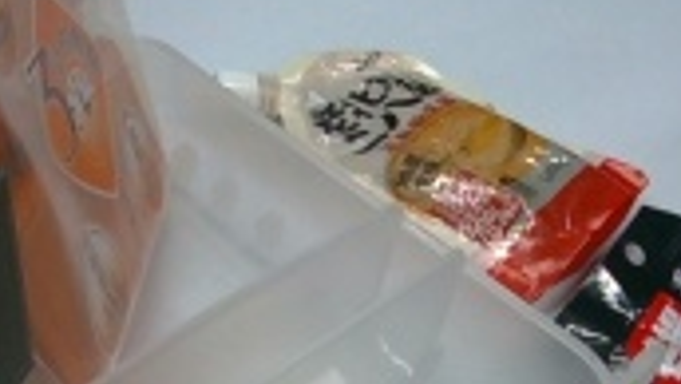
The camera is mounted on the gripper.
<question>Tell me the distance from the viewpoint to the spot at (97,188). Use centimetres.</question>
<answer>23.4 centimetres</answer>
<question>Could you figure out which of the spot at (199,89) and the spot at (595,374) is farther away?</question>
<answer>the spot at (199,89)</answer>
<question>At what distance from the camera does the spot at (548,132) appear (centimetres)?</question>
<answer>39.1 centimetres</answer>
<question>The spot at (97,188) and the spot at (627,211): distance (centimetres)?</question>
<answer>20.0 centimetres</answer>
